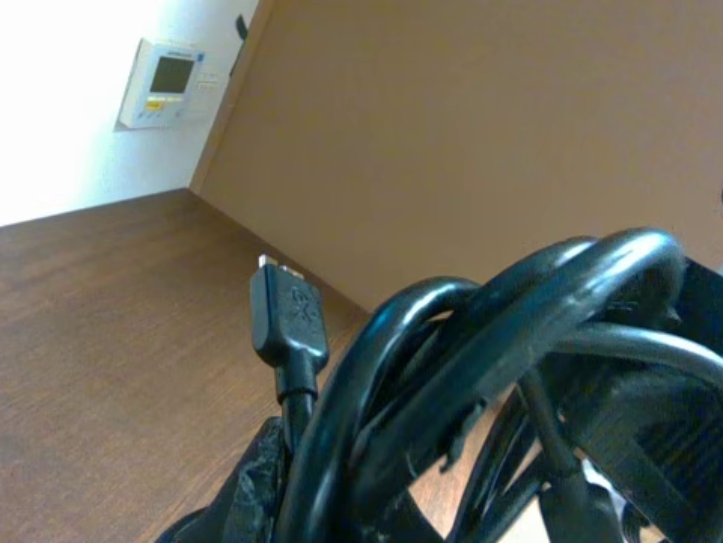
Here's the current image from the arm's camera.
Is the separation between point (363, 358) and the camera under 7.1 inches?
[A] No [B] Yes
B
Is the separation between point (473, 403) and the camera under 1.6 inches?
[A] No [B] Yes
A
Is the separation between point (238, 246) and the camera under 70 inches?
[A] Yes [B] No
A
Is the separation between point (502, 267) and the camera under 20 inches?
[A] Yes [B] No
B
